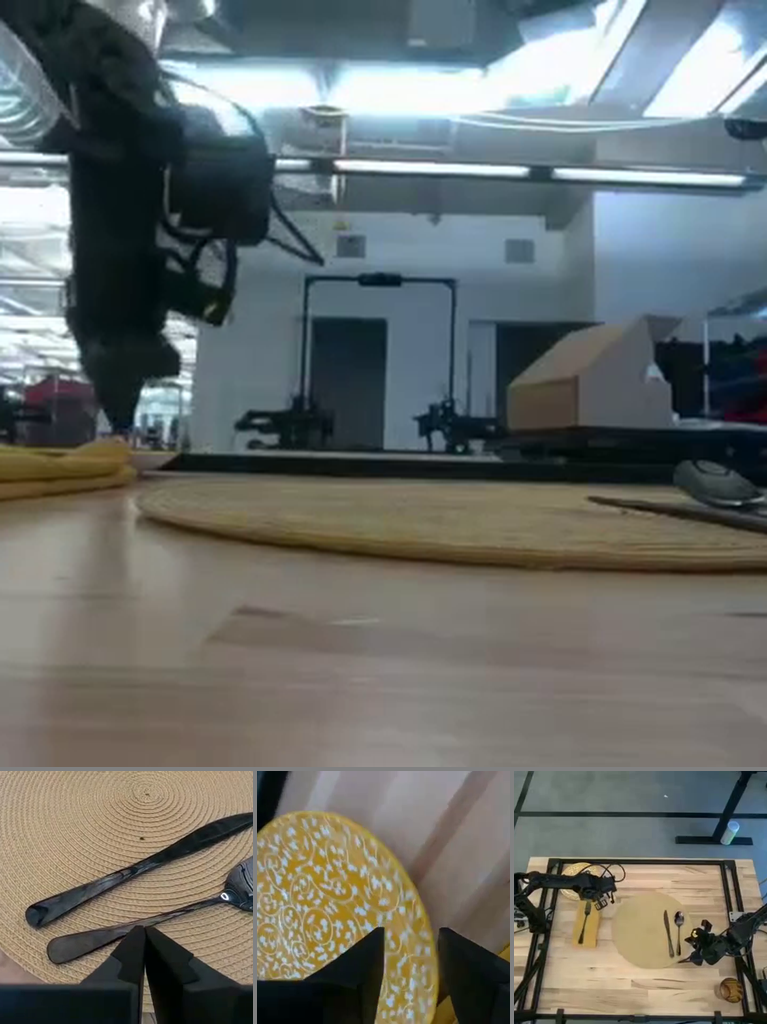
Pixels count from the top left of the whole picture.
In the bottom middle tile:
how much to nudge the hand left or right for the patterned yellow plate @ <321, 911>
Close to 7.1cm to the left.
what's the forward distance to the patterned yellow plate @ <321, 911> from the fingertips along the tool axis
I'd say 8.0cm.
